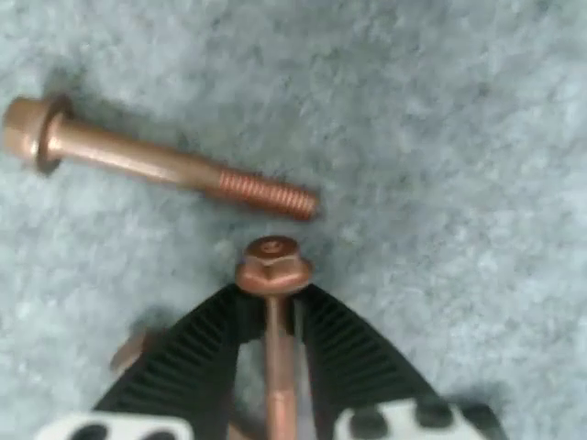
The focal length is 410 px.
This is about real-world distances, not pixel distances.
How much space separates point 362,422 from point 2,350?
114 millimetres

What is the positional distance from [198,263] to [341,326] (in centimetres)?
4.6

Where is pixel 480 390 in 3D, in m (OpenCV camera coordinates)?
(0.063, 0.057, 0.140)

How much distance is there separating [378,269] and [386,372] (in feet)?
0.14

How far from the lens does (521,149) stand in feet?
0.38

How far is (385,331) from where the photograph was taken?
13.1 cm

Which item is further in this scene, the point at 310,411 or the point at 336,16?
the point at 310,411

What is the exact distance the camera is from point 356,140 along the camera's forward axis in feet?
0.37

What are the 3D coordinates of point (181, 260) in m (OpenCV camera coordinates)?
(-0.032, 0.012, 0.120)

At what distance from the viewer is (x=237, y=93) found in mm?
107

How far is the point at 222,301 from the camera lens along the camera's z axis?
0.11 m

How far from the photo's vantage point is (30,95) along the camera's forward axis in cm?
10.5

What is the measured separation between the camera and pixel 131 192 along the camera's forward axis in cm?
11.3

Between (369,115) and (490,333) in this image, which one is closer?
(369,115)

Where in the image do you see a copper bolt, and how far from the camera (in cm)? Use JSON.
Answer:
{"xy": [272, 268], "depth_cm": 10.2}

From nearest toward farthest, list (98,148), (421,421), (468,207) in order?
(421,421), (98,148), (468,207)

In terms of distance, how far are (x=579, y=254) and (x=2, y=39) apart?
0.17 m

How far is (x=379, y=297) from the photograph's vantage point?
12.7 cm
